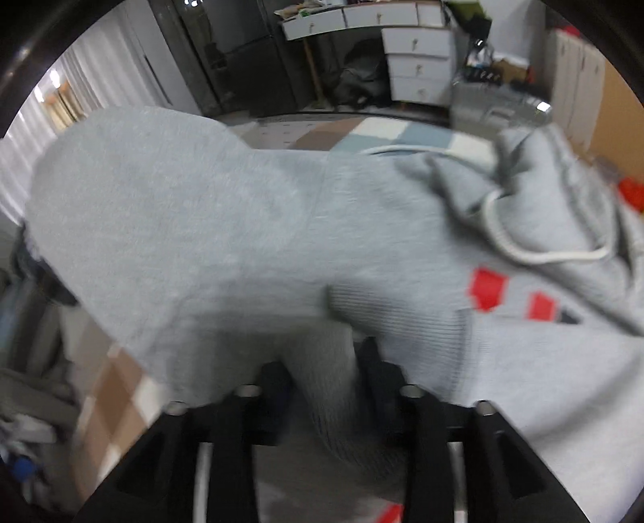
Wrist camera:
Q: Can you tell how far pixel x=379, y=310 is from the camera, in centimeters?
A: 11.8 cm
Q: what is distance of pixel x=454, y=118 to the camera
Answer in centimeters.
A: 77.0 cm
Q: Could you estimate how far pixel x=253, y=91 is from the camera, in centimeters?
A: 124.4 cm
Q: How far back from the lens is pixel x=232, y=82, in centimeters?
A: 121.6 cm
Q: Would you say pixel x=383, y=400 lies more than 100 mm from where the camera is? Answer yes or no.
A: No
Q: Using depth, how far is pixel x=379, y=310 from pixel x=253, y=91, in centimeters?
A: 178.2 cm
